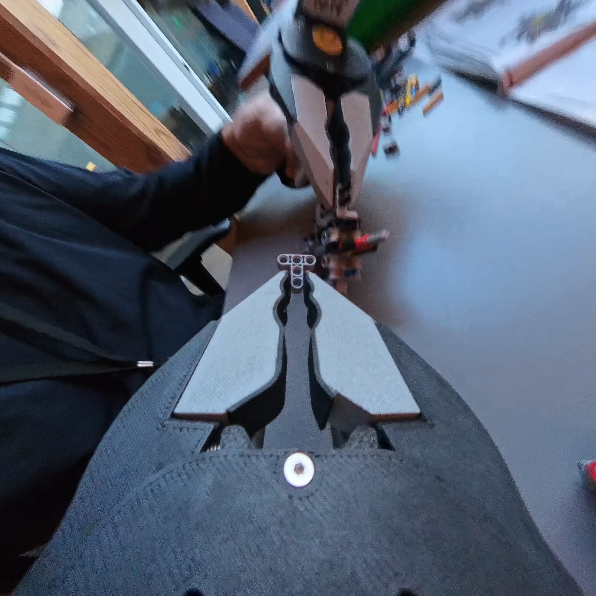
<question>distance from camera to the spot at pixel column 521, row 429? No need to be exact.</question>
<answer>Looking through the camera, the spot at pixel column 521, row 429 is about 4 in away.</answer>
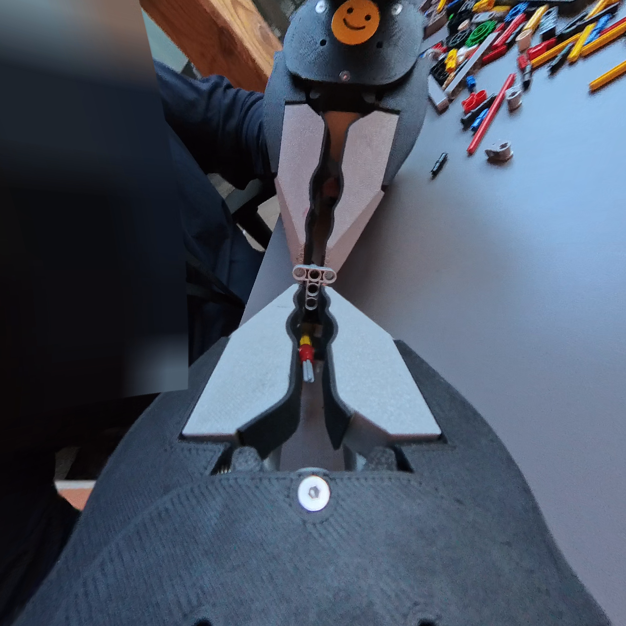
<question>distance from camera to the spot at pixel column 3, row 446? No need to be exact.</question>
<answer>Looking through the camera, the spot at pixel column 3, row 446 is about 9 in away.</answer>
